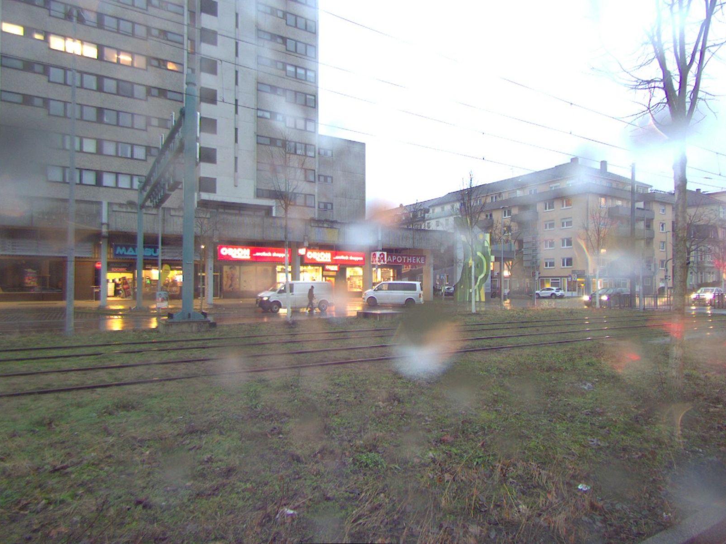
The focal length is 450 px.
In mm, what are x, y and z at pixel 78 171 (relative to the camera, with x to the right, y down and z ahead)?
(-25234, -8567, 38996)

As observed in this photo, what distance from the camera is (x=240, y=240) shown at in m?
40.6

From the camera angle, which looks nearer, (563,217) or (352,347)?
(352,347)

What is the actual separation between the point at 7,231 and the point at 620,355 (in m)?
38.4

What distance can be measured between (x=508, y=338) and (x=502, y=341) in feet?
0.97

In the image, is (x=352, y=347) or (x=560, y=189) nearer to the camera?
(x=352, y=347)

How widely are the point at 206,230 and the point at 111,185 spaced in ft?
49.1

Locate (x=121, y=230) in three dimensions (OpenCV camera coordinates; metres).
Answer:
(-19.42, -3.16, 35.40)

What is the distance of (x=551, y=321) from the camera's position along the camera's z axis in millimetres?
15909

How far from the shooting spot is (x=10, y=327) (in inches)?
448

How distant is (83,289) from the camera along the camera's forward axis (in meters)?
34.0

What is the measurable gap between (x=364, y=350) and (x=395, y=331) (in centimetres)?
366

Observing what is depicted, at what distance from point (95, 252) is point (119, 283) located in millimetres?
2998

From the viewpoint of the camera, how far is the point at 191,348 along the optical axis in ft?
29.7

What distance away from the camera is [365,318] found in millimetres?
16191

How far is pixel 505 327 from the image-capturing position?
13.6m

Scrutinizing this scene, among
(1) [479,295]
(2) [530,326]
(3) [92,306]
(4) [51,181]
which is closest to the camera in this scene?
(2) [530,326]

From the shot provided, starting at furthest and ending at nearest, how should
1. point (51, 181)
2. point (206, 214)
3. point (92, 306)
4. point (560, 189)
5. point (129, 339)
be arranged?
1. point (560, 189)
2. point (51, 181)
3. point (206, 214)
4. point (92, 306)
5. point (129, 339)

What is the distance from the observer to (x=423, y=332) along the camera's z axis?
39.2 ft

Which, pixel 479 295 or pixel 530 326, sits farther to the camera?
pixel 479 295

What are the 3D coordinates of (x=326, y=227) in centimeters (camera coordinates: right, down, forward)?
(-308, -355, 3723)

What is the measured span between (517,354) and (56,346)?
9.44 m

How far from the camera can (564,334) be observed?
478 inches
